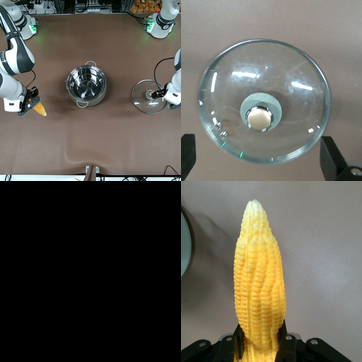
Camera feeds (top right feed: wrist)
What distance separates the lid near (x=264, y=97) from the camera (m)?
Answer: about 0.354 m
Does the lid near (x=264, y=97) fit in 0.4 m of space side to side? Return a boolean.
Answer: true
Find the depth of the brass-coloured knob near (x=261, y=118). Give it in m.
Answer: about 0.338 m
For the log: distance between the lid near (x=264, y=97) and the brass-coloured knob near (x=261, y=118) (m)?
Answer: about 0.034 m
